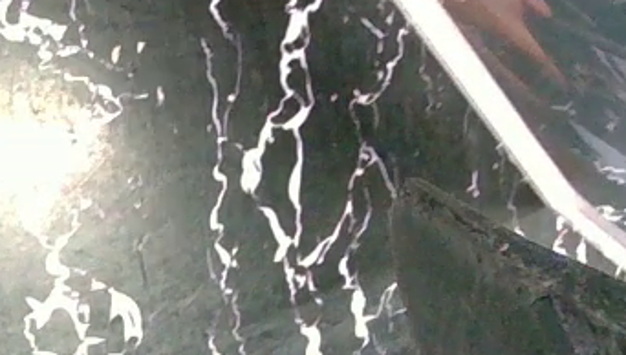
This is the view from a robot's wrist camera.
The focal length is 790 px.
Query: I'd like the distance from the camera to the surface at (x=59, y=90).
Result: It's roughly 30.9 cm from the lens.
Query: I'd like the distance from the camera to the surface at (x=489, y=268).
Result: It's roughly 10.7 cm from the lens.
Query: I'd like the distance from the camera to the surface at (x=506, y=149).
Result: It's roughly 49.6 cm from the lens.
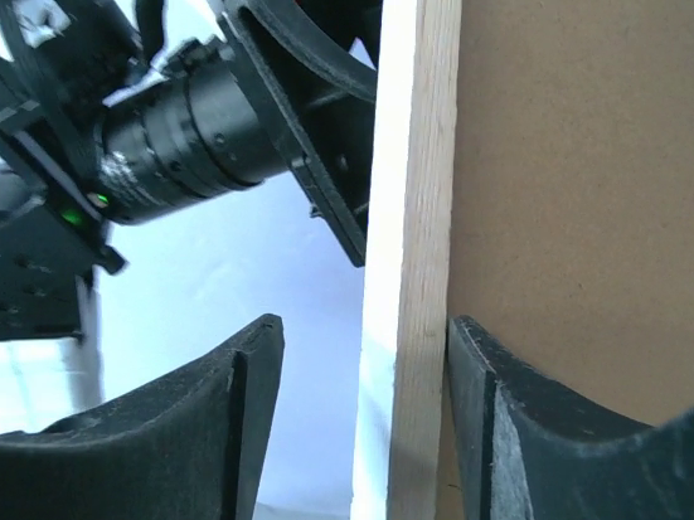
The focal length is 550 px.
Query: I'd like the distance from the camera to the surface at (x=149, y=29).
Result: It's roughly 23.6 cm from the lens.
Query: I'd like the distance from the camera to the surface at (x=326, y=76).
Result: It's roughly 16.8 cm from the lens.
Query: I'd like the distance from the camera to the surface at (x=558, y=404).
Result: It's roughly 7.9 cm from the lens.
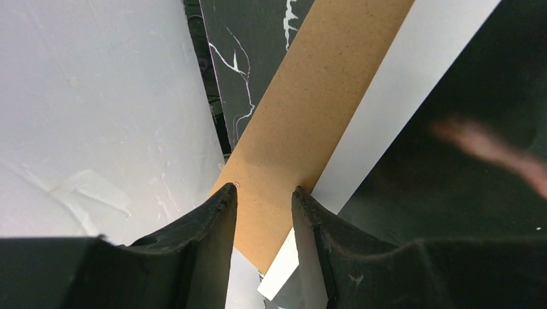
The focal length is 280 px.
Query: I'd like the distance from the camera to the surface at (x=197, y=187).
Result: It's roughly 26.5 cm from the lens.
Query: I'd like the distance from the camera to the surface at (x=347, y=55).
Result: It's roughly 9.3 cm from the lens.
Query: I'd like the distance from the camera to the surface at (x=168, y=175).
Result: It's roughly 23.3 cm from the lens.
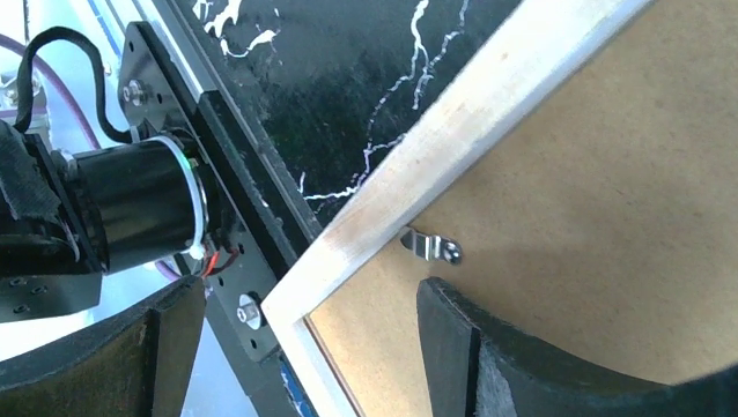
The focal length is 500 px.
Query: I'd like the distance from the camera to the surface at (x=593, y=298).
Result: It's roughly 11.9 cm from the lens.
Query: I'd like the distance from the camera to the surface at (x=63, y=203).
Result: It's roughly 21.1 cm from the lens.
Query: I'd like the distance from the camera to the surface at (x=334, y=321).
Result: It's roughly 19.6 cm from the lens.
